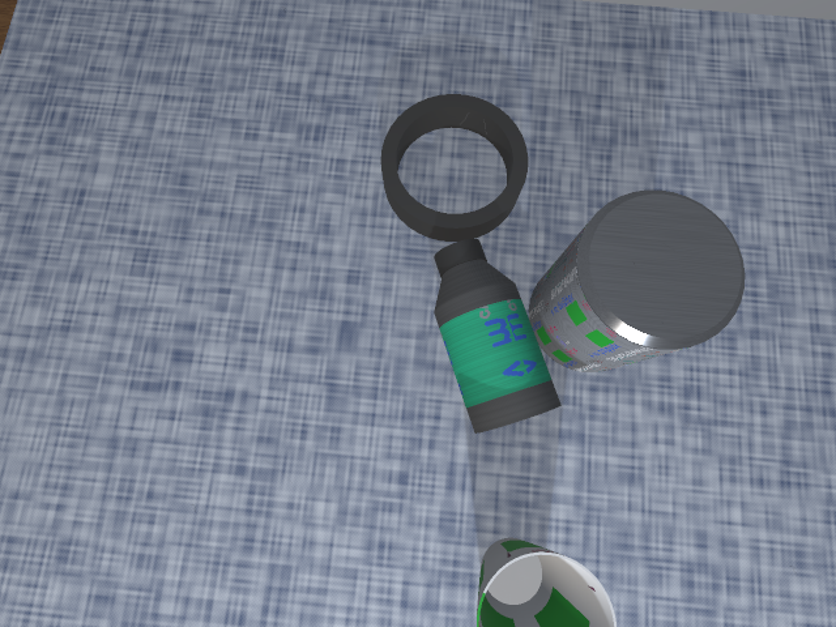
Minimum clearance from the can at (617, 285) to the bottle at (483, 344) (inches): 0.2in
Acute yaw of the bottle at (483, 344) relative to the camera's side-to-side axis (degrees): 72°
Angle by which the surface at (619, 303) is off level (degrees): 0°
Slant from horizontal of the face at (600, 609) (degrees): 83°
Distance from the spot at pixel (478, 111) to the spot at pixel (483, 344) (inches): 6.4in
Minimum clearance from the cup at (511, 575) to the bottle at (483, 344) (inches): 2.3in
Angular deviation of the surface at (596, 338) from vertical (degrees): 0°
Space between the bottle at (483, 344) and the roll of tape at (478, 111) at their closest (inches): 0.5in
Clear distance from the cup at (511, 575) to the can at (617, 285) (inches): 3.7in
